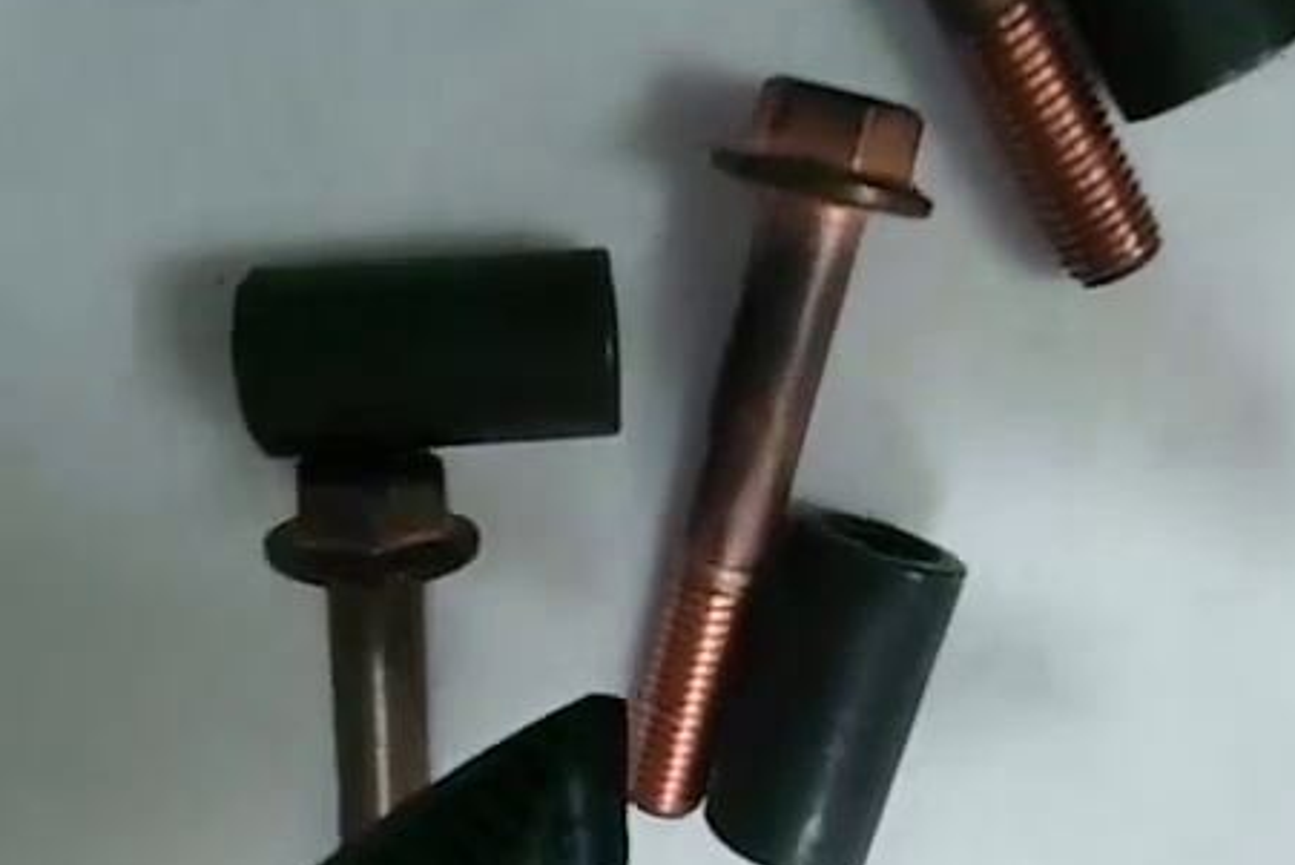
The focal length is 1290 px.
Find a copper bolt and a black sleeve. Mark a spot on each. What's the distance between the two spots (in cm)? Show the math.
Copper bolt: pixel (776, 432), depth ≈ 12.5 cm
Black sleeve: pixel (834, 691), depth ≈ 12.8 cm
Difference in the image plane ≈ 2.6 cm
Depth difference = 12.8 - 12.5 = 0.3 cm
Distance = sqrt(difference in the image plane^2 + depth difference^2) = sqrt(2.6^2 + 0.3^2) = 2.6 cm
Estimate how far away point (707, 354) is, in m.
0.132
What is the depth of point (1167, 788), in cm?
14.7
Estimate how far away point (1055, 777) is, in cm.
14.6
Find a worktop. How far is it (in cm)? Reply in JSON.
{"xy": [113, 44], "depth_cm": 12.3}
